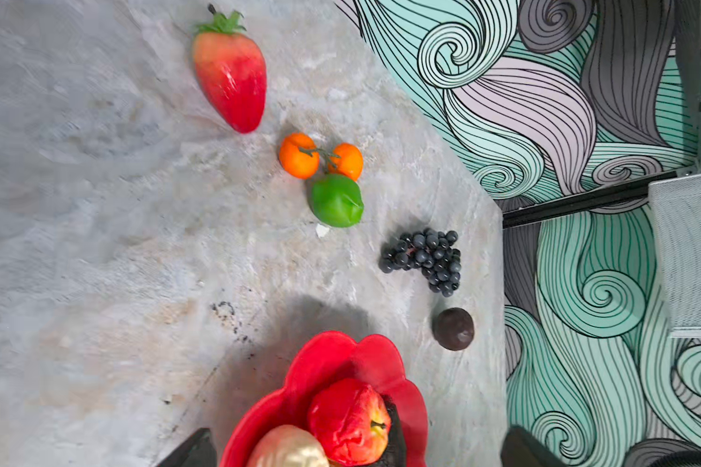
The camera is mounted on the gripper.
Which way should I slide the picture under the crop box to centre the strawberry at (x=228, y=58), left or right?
right
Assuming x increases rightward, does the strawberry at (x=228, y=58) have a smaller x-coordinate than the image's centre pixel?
yes
